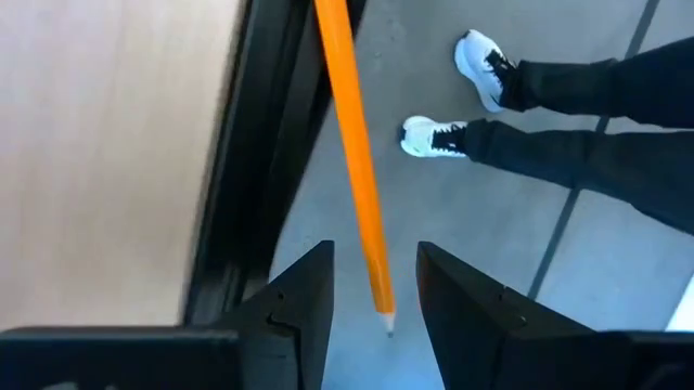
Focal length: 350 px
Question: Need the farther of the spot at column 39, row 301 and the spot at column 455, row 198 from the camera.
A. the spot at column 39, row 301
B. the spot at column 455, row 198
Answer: B. the spot at column 455, row 198

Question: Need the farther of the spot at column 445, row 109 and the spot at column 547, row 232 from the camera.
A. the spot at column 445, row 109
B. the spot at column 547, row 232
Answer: B. the spot at column 547, row 232

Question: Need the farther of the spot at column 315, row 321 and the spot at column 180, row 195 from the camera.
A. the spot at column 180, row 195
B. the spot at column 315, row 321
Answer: A. the spot at column 180, row 195

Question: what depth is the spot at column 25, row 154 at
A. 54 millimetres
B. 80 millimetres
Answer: B. 80 millimetres

